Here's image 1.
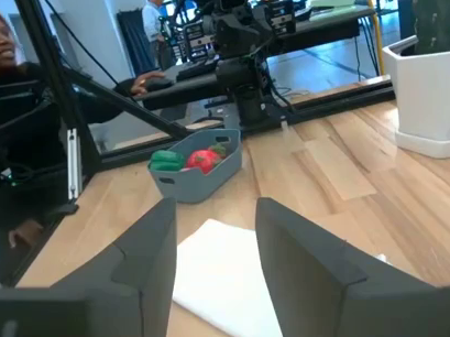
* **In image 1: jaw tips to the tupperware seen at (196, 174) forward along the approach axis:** 0.368 metres
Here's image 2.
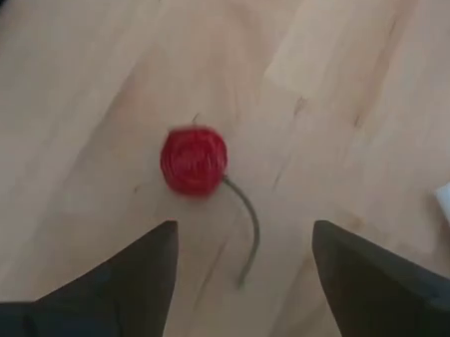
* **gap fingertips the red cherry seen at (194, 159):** 0.031 metres
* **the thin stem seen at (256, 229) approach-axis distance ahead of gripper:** 0.011 metres
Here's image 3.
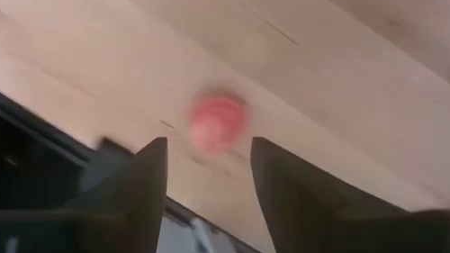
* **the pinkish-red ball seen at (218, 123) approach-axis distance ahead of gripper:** 0.040 metres
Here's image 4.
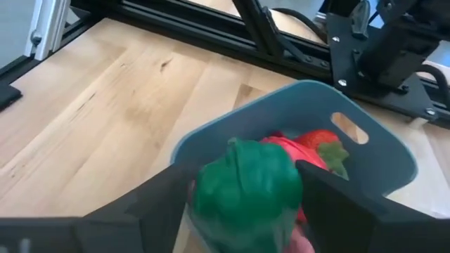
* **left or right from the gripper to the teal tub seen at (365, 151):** Right
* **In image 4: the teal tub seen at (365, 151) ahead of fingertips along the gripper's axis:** 0.068 metres
